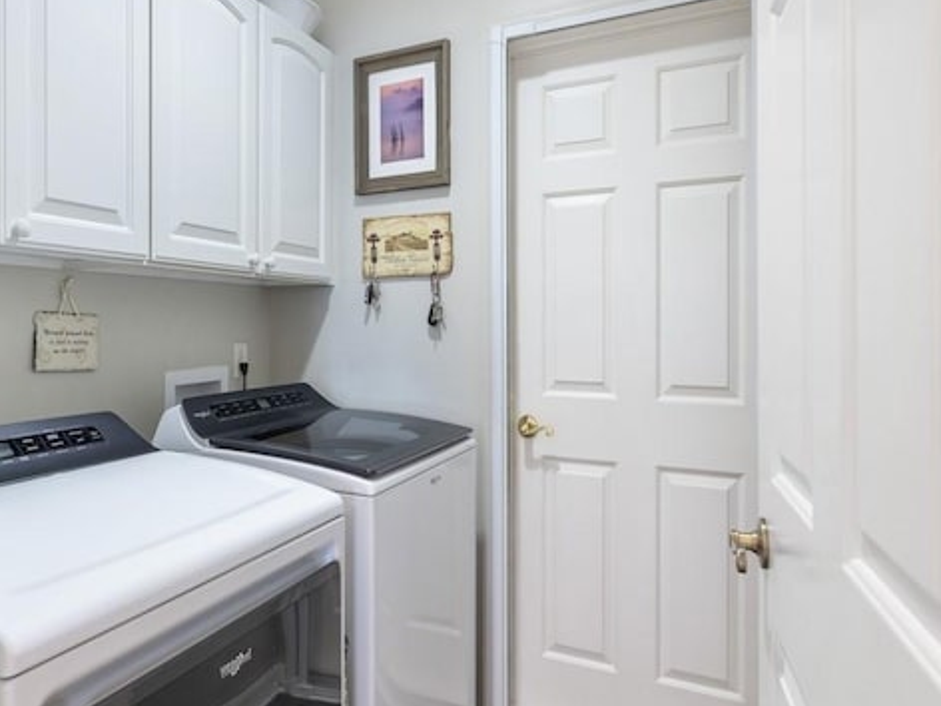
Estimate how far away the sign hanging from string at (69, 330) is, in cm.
155.6
